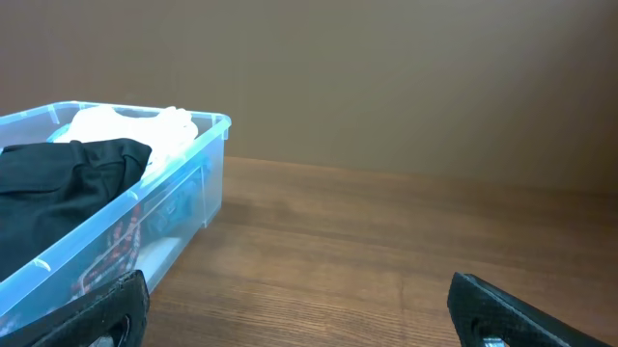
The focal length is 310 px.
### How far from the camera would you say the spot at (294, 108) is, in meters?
Roughly 0.592 metres.

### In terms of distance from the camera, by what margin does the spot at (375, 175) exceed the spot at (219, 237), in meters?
Roughly 0.195 metres.

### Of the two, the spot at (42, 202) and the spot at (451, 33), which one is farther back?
The spot at (451, 33).

